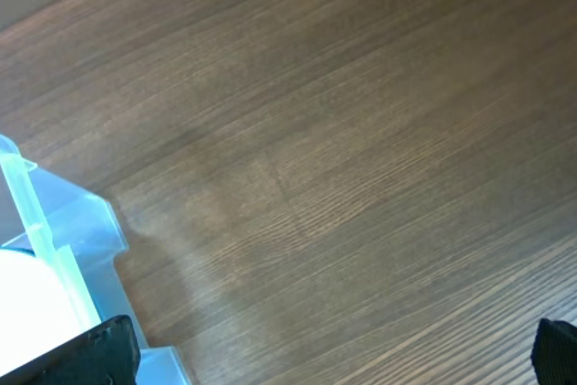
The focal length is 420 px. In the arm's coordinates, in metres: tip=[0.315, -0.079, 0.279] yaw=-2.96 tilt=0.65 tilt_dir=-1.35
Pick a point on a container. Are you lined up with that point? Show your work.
Container: at (72, 218)
Going straight down, the gripper lands at: (357, 293)
Error right in the image ≈ -0.231 m
Error up in the image ≈ 0.060 m
Image right, in the arm's axes = (cos(yaw), sin(yaw)) = (cos(-2.96), sin(-2.96)) = (-0.984, -0.181)
Image up, in the arm's axes = (-sin(yaw), cos(yaw)) = (0.181, -0.984)
Move = error right × image right + error up × image up = -0.231 × (-0.984, -0.181) + 0.060 × (0.181, -0.984) = (0.238, -0.017) m
Target = tip + move = (0.315, -0.079) + (0.238, -0.017) = (0.553, -0.096) m
Distance to move = √(0.238² + (-0.017)²) = 0.239 m
Lined up (within 0.02 m)? 0.239 ≥ 0.02, so no
